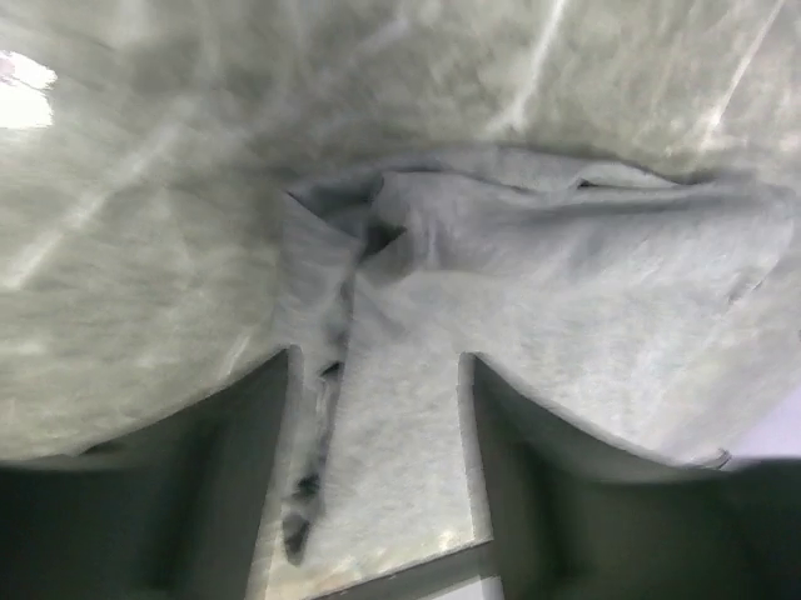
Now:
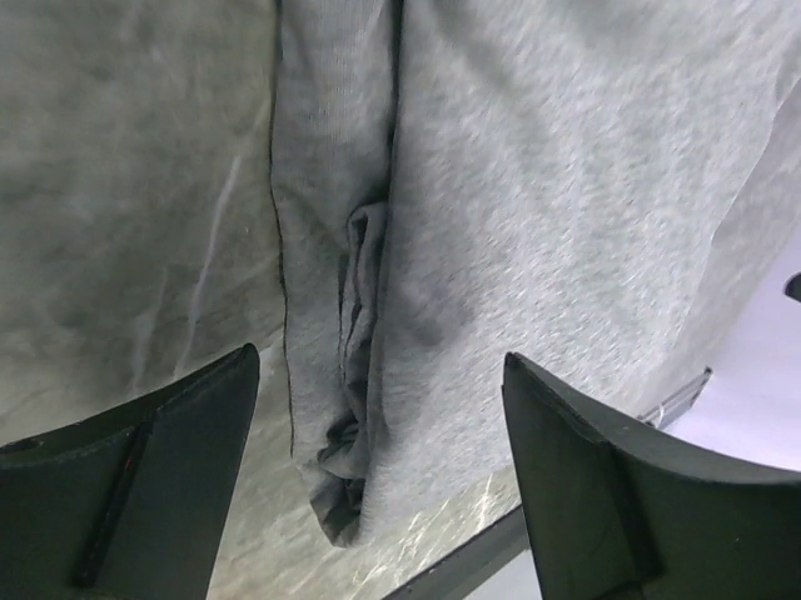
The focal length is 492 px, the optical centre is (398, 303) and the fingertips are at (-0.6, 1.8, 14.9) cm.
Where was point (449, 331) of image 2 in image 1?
[378, 457]
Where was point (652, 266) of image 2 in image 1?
[586, 413]
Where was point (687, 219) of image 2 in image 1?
[623, 382]
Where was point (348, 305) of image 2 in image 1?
[317, 417]
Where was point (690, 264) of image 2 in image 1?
[630, 410]
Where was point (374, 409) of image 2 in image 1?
[321, 491]
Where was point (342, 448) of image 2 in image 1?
[305, 497]
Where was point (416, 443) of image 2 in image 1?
[346, 517]
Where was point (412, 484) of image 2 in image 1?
[343, 541]
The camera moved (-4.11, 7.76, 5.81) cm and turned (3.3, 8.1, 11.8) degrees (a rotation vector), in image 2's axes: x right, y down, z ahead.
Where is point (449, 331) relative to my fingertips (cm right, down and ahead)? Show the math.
In image 1: (378, 457)
Lens distortion: small
Without the rotation = (378, 457) rotated by (-3.3, -8.1, -11.8) degrees = (343, 499)
Disparity in y = 499 - 331 = 168 px
Pixels from centre = 499 - 303 = 196 px
Depth = (focal length × move down - pixels from centre × move ahead) / disparity = (492 × 7.76 - 196 × 5.81) / 168 = (3817.92 - 1138.76) / 168 = 2679.16 / 168 = 15.9 cm
Right of the camera = (x - centre x) × depth / focal length = (449 - 398) × 15.9 / 492 = 1.6 cm
Down from the camera = (y - centre y) × depth / focal length = (331 - 303) × 15.9 / 492 = 0.9 cm
From the fingertips = (right, down, depth) - fingertips = (1.6, 0.9, 15.9) - (-0.6, 1.8, 14.9) = (2.2, -0.9, 1.0) cm
Would closing now pinch that exact spot? maybe
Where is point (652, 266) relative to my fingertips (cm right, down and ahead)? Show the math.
In image 1: (586, 413)
Lens distortion: small
Without the rotation = (586, 413) rotated by (-3.3, -8.1, -11.8) degrees = (532, 405)
Disparity in y = 405 - 266 = 139 px
Pixels from centre = 405 - 303 = 102 px
Depth = (focal length × move down - pixels from centre × move ahead) / disparity = (492 × 7.76 - 102 × 5.81) / 139 = (3817.92 - 592.62) / 139 = 3225.3 / 139 = 23.2 cm
Right of the camera = (x - centre x) × depth / focal length = (652 - 398) × 23.2 / 492 = 12.0 cm
Down from the camera = (y - centre y) × depth / focal length = (266 - 303) × 23.2 / 492 = -1.7 cm
From the fingertips = (right, down, depth) - fingertips = (12.0, -1.7, 23.2) - (-0.6, 1.8, 14.9) = (12.6, -3.5, 8.3) cm
Would closing now pinch that exact spot? no
